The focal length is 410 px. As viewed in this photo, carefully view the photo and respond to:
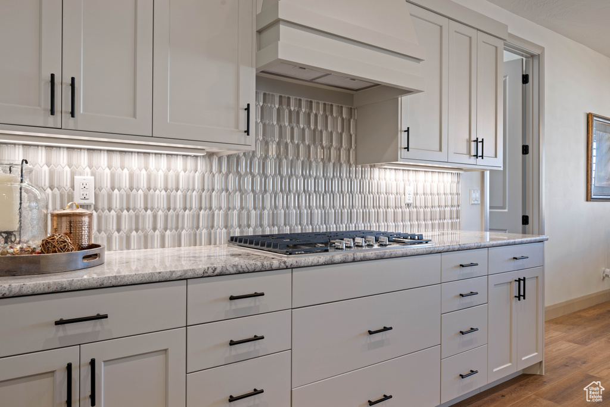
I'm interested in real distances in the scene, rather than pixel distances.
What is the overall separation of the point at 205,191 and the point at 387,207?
1.32 metres

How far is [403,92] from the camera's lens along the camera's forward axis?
231 cm

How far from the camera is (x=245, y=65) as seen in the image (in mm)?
1860

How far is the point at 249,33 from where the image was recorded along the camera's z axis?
1.87 meters

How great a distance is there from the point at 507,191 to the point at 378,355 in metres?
2.92

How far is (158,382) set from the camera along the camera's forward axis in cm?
136

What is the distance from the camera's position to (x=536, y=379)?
273 centimetres

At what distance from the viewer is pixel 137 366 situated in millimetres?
1318

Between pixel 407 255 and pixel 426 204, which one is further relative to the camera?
pixel 426 204

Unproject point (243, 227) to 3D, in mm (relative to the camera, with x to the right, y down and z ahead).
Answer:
(-335, 129, 2250)

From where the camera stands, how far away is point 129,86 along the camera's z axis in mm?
1580

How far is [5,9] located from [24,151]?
551 mm

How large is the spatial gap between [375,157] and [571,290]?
10.3ft

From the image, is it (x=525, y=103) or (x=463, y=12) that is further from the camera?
(x=525, y=103)

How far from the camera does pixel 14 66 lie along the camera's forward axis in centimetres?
137

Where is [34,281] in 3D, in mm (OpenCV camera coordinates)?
(-765, 221, 1172)

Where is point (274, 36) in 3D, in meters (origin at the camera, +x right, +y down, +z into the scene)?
(-0.13, -0.73, 1.80)

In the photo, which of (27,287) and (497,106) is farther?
(497,106)

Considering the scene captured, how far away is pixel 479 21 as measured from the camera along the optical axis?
2801 mm

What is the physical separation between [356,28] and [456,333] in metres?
1.67

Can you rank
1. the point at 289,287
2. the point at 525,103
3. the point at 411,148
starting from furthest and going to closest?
1. the point at 525,103
2. the point at 411,148
3. the point at 289,287

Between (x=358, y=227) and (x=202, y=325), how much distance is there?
149 cm

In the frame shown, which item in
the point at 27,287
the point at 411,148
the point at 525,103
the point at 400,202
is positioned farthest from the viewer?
the point at 525,103
